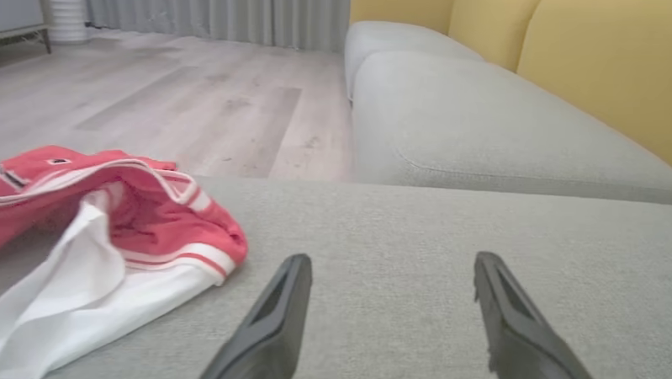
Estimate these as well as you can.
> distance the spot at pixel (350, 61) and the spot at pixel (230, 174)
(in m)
0.947 metres
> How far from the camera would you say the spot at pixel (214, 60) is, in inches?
112.4 inches
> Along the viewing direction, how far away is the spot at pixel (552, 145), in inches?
26.3 inches
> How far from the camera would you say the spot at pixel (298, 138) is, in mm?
1662 millimetres
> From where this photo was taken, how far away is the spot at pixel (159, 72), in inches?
96.7 inches
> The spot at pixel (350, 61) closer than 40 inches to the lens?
no
